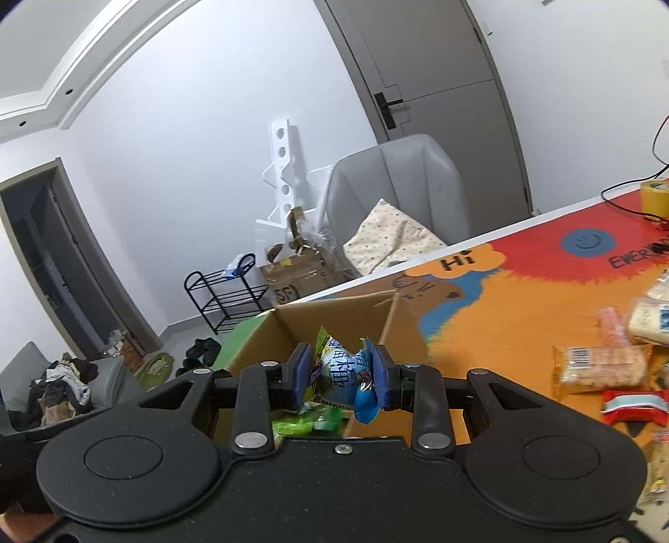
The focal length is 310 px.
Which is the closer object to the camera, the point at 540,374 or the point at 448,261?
the point at 540,374

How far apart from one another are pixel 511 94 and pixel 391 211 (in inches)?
49.50

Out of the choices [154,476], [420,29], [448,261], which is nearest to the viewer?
[154,476]

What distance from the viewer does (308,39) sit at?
4.910 ft

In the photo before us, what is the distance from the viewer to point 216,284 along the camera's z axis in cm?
235.4

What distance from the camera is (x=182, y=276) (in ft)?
7.735

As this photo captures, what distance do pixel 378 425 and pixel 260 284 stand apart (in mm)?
2047

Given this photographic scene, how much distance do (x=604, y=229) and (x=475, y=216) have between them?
165.0 cm

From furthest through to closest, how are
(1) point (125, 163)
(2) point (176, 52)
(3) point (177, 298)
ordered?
(3) point (177, 298) → (1) point (125, 163) → (2) point (176, 52)

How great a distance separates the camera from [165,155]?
1.890 metres

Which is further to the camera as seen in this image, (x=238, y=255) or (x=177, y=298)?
(x=177, y=298)

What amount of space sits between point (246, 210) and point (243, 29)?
49.97 inches

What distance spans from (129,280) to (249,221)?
1.387m

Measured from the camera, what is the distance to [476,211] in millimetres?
1911

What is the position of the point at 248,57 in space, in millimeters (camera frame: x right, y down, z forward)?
(-603, -1389, 1563)

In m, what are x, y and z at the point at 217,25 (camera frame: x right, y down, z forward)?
(-0.831, -1.657, 1.447)

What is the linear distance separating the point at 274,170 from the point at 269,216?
32.7 centimetres

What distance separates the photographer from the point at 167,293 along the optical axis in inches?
96.86

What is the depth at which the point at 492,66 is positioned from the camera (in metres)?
1.436

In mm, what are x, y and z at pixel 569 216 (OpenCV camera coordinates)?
(409, -107, 451)

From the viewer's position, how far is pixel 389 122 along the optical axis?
5.610 feet

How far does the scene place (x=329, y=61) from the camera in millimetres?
1562

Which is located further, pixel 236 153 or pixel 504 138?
pixel 236 153
